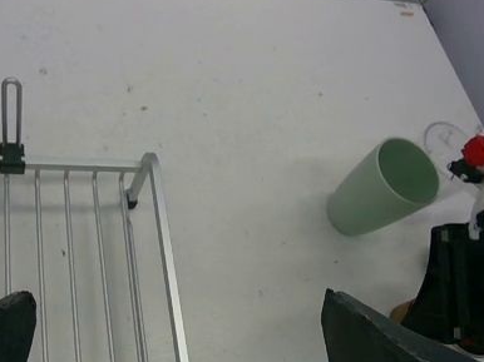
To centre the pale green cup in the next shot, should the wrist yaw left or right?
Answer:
right
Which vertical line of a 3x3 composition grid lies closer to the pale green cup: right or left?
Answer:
right
